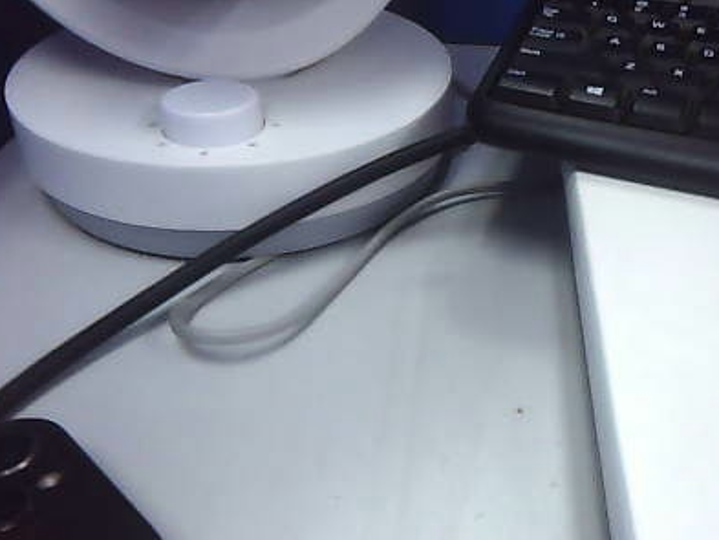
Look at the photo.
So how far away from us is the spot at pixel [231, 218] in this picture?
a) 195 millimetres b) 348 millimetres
b) 348 millimetres
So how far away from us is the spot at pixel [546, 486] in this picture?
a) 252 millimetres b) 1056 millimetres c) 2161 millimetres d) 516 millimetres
a) 252 millimetres
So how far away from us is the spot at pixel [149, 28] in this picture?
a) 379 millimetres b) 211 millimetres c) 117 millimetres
a) 379 millimetres
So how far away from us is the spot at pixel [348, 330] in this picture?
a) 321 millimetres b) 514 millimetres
a) 321 millimetres
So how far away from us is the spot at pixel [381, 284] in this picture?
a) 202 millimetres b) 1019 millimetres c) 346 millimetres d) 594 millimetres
c) 346 millimetres
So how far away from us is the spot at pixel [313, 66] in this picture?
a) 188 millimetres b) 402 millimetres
b) 402 millimetres
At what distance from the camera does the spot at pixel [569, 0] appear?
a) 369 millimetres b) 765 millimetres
a) 369 millimetres
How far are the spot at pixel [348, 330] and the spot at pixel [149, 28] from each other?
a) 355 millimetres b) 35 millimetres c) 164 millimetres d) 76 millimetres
c) 164 millimetres
